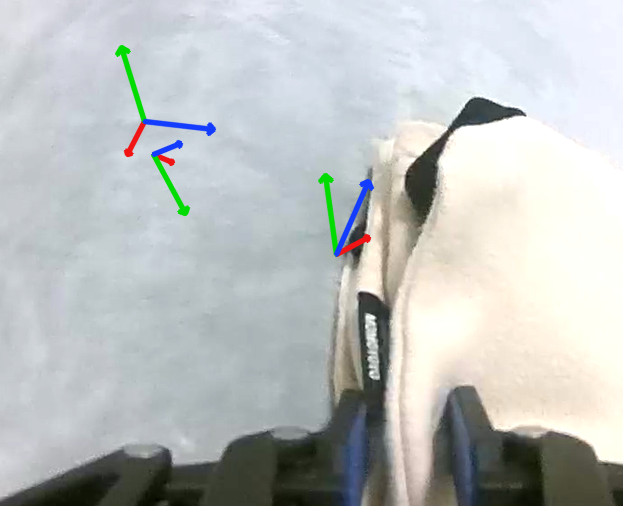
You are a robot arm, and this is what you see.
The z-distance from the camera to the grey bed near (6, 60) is 0.19 m.
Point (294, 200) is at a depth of 0.20 m.
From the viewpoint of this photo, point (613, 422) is 0.15 m away.
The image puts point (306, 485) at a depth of 0.09 m.
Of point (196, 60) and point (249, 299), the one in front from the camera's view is point (249, 299).
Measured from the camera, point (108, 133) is 0.19 m away.
